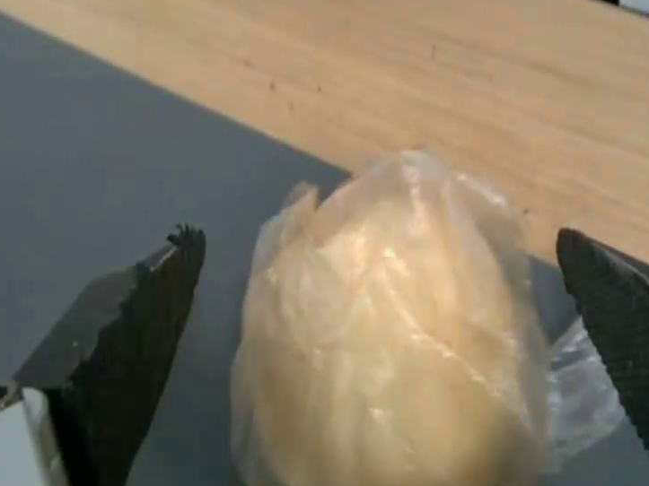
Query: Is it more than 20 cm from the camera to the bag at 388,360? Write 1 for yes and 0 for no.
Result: 0
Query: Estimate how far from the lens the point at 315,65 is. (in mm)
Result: 249
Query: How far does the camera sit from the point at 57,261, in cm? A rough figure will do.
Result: 17
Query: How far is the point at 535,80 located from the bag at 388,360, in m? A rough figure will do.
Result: 0.22
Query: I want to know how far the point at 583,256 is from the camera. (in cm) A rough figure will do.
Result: 11
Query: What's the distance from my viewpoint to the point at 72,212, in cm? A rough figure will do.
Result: 18
